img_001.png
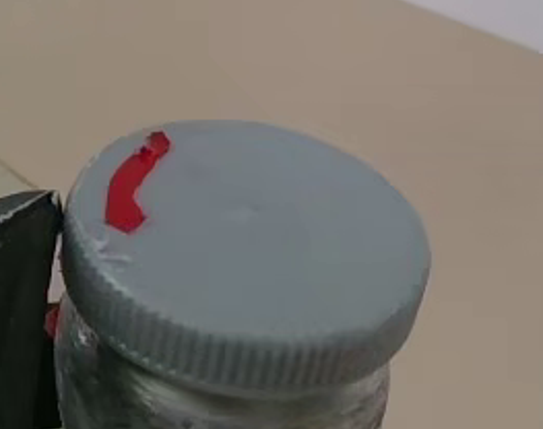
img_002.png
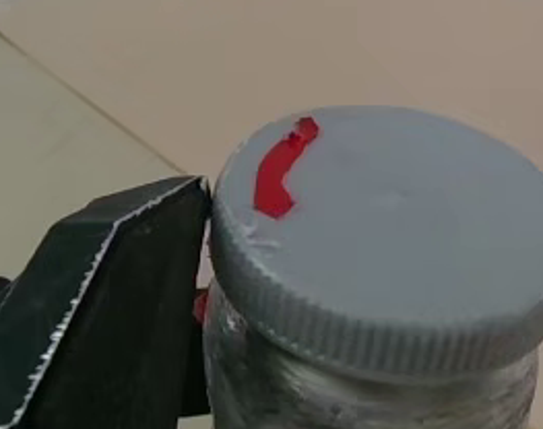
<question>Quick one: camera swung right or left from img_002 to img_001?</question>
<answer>right</answer>
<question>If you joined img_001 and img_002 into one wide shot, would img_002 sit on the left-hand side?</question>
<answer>yes</answer>
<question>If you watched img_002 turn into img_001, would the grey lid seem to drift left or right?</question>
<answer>left</answer>
